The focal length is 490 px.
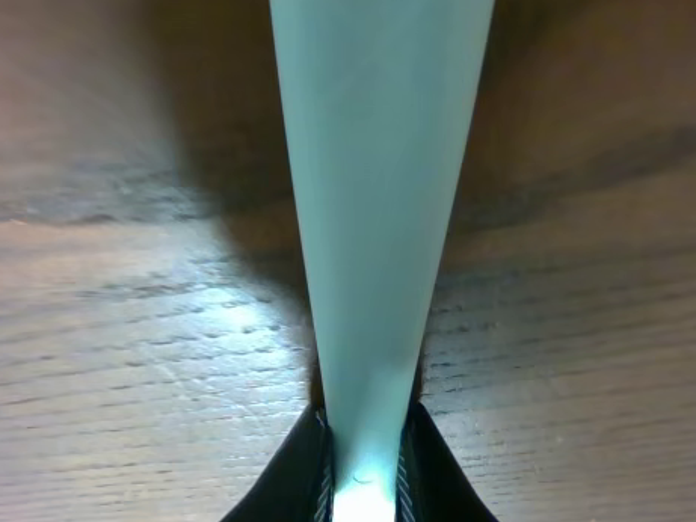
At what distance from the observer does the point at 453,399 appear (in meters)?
0.094

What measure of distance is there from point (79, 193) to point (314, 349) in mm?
44

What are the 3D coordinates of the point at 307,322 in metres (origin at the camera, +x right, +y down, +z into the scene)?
(-0.007, 0.010, 0.084)

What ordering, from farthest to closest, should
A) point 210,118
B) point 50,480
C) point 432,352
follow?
point 50,480, point 432,352, point 210,118

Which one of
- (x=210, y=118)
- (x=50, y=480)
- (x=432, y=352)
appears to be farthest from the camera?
(x=50, y=480)

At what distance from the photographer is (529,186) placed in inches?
2.65

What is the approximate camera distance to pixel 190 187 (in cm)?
6.9

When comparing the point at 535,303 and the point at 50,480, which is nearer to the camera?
the point at 535,303

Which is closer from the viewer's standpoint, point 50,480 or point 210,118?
point 210,118

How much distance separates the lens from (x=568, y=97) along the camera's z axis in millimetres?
60

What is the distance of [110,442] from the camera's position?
10.6cm

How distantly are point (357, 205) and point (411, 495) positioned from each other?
40 mm

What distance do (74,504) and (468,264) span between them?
11.5 centimetres

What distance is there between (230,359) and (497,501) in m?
0.075

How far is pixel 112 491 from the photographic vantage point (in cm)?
11.8

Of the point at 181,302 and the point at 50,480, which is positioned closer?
the point at 181,302

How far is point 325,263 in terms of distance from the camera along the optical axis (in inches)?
2.85

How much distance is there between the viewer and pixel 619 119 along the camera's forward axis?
0.062 metres

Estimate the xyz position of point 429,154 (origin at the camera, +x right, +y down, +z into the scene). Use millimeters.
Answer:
(11, -14, 63)

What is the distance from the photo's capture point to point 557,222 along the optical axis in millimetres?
71

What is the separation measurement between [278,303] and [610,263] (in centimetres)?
5.3

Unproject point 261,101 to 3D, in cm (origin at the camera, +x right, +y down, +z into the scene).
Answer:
(-1.1, -2.0, 6.2)
